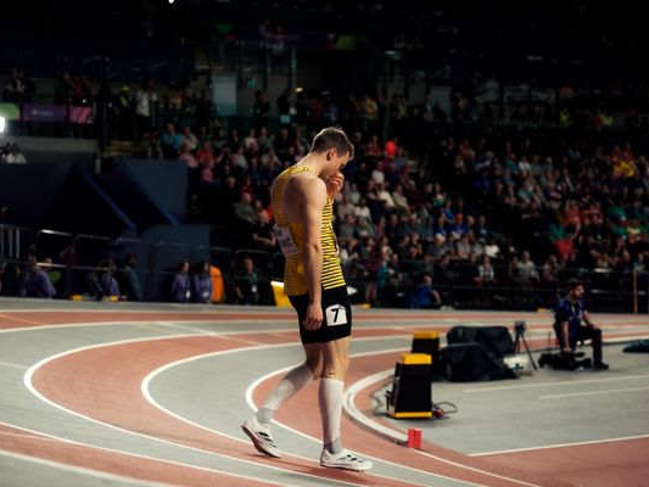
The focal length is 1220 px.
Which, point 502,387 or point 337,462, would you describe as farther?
point 502,387

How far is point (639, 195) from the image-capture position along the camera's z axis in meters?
32.2

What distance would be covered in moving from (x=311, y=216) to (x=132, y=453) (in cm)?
164

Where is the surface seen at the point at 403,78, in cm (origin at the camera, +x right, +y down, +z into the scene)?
(229, -477, 3522)

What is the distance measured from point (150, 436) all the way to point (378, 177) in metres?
20.5

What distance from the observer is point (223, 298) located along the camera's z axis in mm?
23043

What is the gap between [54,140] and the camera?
24779mm

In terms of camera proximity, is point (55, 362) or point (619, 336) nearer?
point (55, 362)

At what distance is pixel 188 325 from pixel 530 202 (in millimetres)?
15138

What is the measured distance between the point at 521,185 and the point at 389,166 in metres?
4.07

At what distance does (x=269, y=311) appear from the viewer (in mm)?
21249

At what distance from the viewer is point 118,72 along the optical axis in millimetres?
26970

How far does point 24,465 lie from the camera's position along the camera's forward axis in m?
5.36

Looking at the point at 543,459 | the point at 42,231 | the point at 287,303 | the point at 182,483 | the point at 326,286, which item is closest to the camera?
the point at 182,483

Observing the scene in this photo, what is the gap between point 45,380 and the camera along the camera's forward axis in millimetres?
10102

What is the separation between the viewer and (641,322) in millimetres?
25429

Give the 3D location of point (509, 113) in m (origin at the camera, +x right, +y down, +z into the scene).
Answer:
(5.51, -3.86, 36.27)

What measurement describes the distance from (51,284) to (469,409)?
884 centimetres

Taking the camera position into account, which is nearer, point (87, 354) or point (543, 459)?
point (543, 459)

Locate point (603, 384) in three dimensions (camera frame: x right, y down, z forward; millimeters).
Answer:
(3492, 1761, 15236)

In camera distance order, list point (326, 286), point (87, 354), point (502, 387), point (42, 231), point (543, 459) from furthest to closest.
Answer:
point (42, 231) > point (502, 387) > point (87, 354) > point (543, 459) > point (326, 286)

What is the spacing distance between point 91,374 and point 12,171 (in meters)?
12.0

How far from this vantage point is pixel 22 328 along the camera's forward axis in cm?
1347
